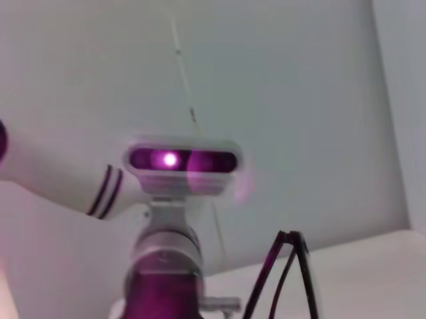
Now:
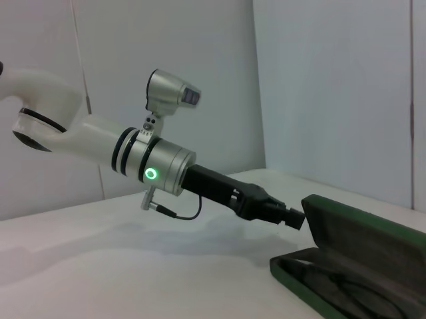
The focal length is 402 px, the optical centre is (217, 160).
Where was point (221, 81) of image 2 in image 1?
[349, 134]
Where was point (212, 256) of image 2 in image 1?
out of view
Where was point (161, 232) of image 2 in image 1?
out of view
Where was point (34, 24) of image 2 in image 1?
[153, 104]
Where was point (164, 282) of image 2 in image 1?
out of view
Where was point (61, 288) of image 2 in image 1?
out of view
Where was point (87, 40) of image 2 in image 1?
[203, 112]
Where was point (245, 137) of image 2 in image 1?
[381, 194]
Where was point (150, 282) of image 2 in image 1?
out of view
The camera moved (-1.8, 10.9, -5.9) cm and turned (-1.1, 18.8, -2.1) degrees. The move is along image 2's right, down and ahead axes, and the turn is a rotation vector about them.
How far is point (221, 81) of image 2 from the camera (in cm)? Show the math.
Same point in image 1: (349, 134)
Lens distortion: small
With the camera's turn undone = (349, 134) rotated by (1.1, -18.8, 2.1) degrees = (214, 130)
Disparity in y = 130 - 81 = 49 px
Pixels from centre = 130 - 160 = -30 px
Depth = (focal length × move down - pixels from centre × move ahead) / disparity = (402 × 10.9 - (-30) × (-5.9)) / 49 = (4381.8 - 177) / 49 = 4204.8 / 49 = 85.8 cm
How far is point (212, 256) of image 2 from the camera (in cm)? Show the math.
Same point in image 1: out of view, so can't triangulate
Depth ≈ 49.7 cm
